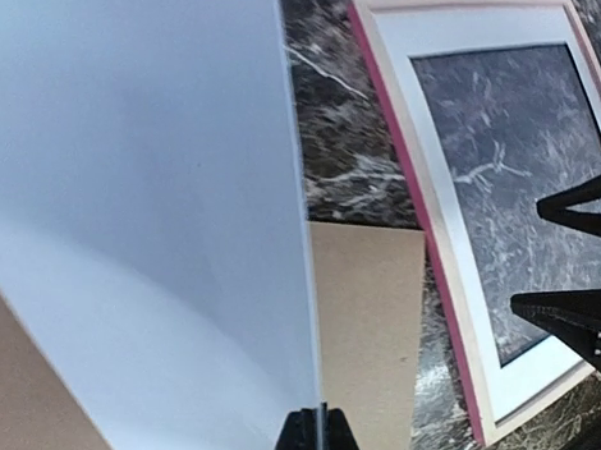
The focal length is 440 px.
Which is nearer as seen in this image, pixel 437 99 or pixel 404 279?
pixel 404 279

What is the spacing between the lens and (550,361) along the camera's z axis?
388mm

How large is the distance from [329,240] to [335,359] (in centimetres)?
9.5

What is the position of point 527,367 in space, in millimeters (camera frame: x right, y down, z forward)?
(223, 144, 380)

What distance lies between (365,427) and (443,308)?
0.402 ft

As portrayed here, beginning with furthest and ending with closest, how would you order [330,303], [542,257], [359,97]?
[542,257] > [359,97] > [330,303]

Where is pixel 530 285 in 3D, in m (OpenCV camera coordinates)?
(0.229, 0.064, 0.397)

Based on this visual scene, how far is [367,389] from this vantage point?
0.340m

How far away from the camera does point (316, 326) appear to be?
0.335m

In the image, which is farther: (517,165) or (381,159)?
(517,165)

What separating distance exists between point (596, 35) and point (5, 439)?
80.8 centimetres

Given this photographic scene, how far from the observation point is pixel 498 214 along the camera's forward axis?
394 mm

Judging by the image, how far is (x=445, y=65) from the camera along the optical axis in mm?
396

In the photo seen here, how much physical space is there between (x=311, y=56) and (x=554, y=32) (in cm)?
32.6

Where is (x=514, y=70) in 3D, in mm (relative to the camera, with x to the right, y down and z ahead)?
(236, -166, 421)

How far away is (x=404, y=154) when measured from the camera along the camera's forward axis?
0.361 meters

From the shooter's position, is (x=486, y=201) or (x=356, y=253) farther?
(x=486, y=201)

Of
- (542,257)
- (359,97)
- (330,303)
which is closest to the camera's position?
(330,303)

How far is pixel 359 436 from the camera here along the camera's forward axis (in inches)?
13.18

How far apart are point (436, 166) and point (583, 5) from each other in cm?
39.2

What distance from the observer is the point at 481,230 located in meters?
0.387

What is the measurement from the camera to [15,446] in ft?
0.873

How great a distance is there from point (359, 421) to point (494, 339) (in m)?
0.151
